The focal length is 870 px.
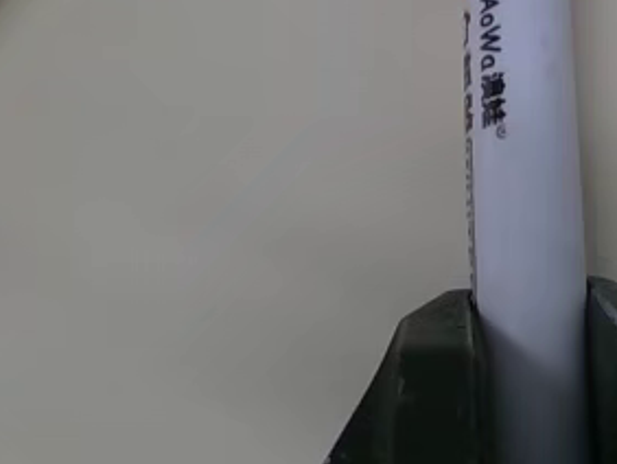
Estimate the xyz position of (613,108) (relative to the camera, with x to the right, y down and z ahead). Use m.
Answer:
(0.040, -0.016, 0.110)

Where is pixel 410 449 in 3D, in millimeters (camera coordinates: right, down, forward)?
(8, 17, 68)

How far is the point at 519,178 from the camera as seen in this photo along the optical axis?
91 millimetres

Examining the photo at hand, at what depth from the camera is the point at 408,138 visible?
0.114m

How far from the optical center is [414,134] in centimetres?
11.4

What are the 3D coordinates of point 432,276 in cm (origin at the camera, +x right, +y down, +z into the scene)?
(1.6, 0.6, 10.9)

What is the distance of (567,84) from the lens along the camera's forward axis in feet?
0.318

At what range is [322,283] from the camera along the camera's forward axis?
11.1 centimetres

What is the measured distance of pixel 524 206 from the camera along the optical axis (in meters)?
0.090

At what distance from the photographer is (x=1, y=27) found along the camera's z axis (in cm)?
13.5

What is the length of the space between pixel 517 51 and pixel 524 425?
0.041 m

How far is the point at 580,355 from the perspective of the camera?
0.286ft

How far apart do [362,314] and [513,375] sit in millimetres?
27

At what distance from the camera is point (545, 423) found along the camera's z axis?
84mm
